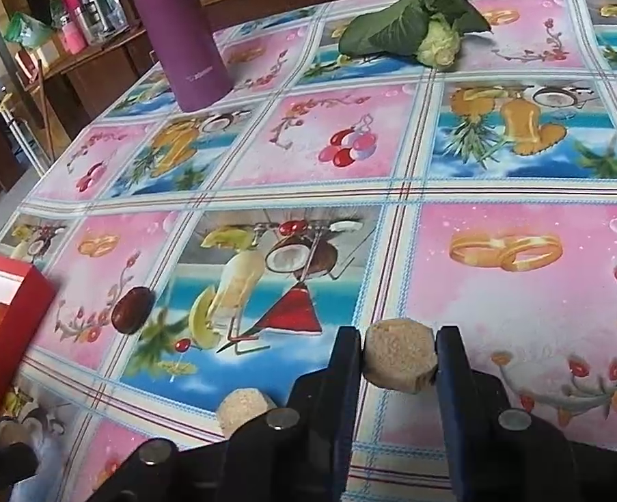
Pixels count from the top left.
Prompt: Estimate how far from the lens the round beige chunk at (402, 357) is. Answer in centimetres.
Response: Somewhere near 11.7 centimetres.

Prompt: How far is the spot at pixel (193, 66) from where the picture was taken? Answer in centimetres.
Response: Roughly 39.0 centimetres from the viewpoint.

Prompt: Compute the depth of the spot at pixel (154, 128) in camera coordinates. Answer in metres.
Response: I'd say 0.431 metres.

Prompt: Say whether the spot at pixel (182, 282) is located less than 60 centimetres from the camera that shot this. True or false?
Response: true

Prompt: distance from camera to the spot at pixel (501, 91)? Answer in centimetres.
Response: 27.7 centimetres or so.

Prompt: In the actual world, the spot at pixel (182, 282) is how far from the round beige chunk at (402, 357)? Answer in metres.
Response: They're about 0.164 metres apart.

